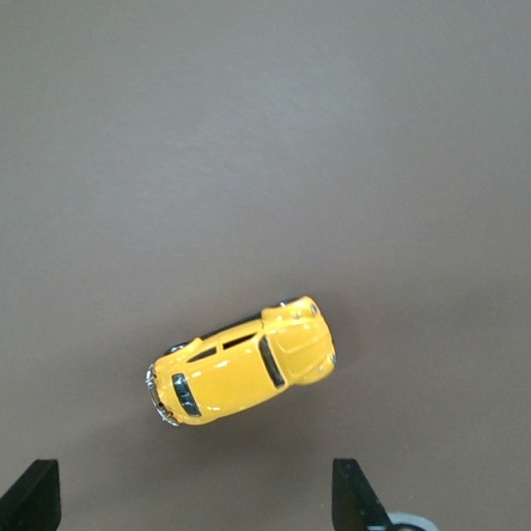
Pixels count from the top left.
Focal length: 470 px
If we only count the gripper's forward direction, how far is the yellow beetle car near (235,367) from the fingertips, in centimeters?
approximately 8.3 centimeters
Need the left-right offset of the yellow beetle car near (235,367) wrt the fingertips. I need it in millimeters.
right 15 millimeters
